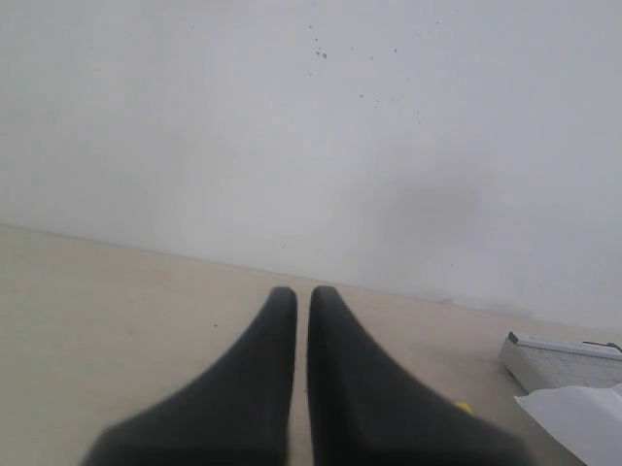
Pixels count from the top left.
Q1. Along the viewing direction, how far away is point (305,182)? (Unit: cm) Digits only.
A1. 66.9

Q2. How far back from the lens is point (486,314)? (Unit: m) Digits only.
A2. 0.753

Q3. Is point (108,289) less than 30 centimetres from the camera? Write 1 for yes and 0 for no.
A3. 0

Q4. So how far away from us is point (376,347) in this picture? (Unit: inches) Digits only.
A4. 3.4

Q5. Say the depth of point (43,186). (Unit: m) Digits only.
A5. 0.657

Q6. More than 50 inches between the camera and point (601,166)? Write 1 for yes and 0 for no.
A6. 0

